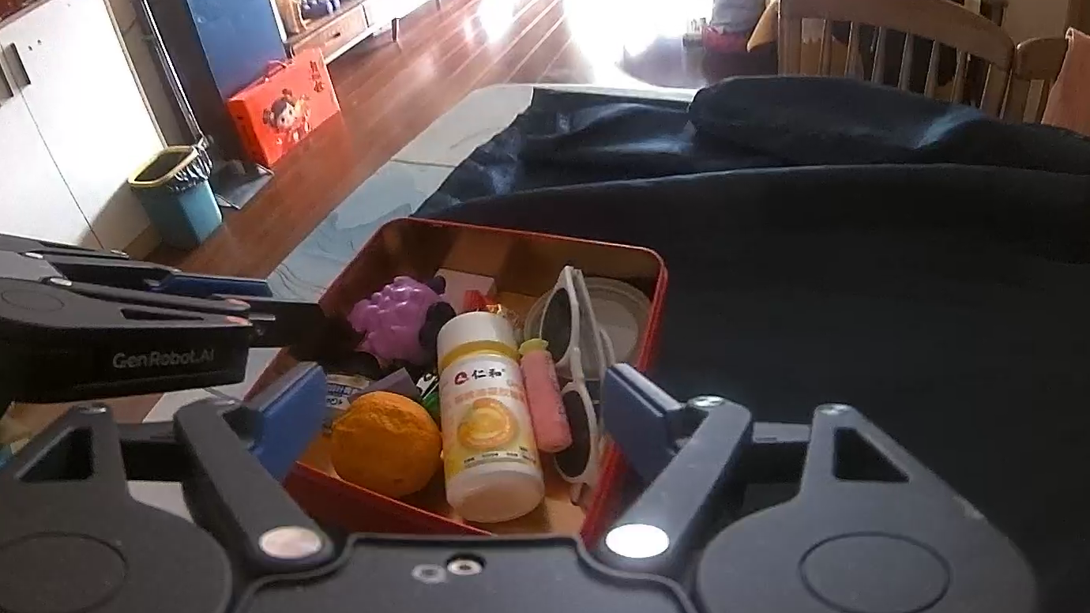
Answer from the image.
[request] Is the white bottle more than 8 cm wide, edge to edge? (Y/N)
[reply] N.
[request] Which one is less deep in the scene, the white bottle or the purple toy?
[reply] white bottle
[request] Give the depth of the round orange fruit at (384, 444) relative to the camera. Report lengths in cm.
[reply] 26.3
